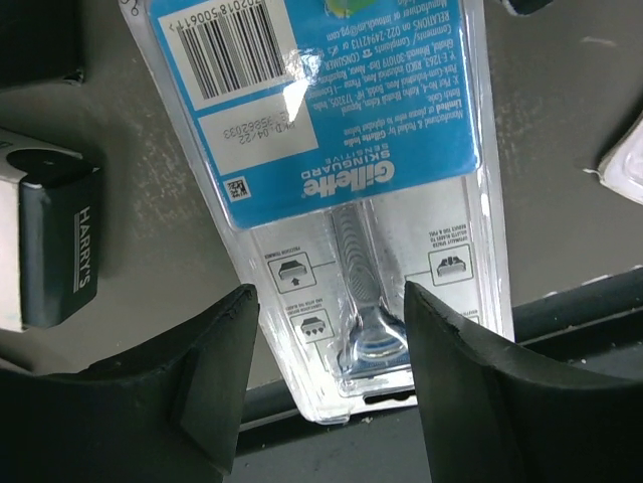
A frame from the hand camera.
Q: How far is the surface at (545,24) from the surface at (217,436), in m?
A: 0.150 m
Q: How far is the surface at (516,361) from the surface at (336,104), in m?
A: 0.079 m
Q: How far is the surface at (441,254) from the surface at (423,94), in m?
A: 0.065 m
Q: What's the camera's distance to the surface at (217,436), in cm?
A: 9.8 cm
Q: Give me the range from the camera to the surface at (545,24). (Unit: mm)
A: 119 mm
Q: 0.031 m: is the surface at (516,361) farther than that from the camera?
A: yes
